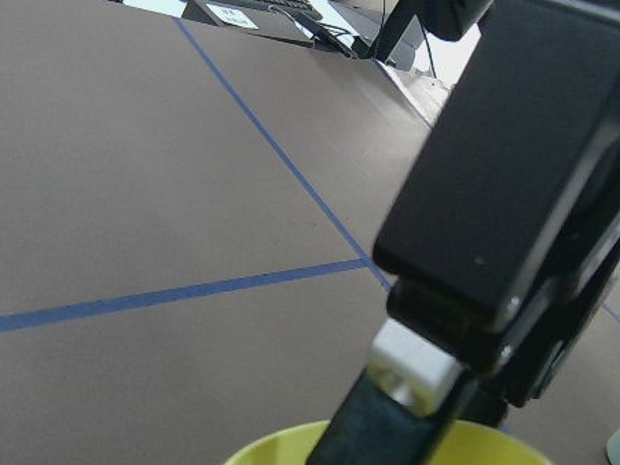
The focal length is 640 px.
pixel x=378, y=171 observed depth (cm) = 77.0
measured depth of pixel x=209, y=345 (cm) = 42.3
measured depth of pixel x=157, y=372 (cm) = 38.6
measured depth of pixel x=611, y=391 (cm) = 68.2
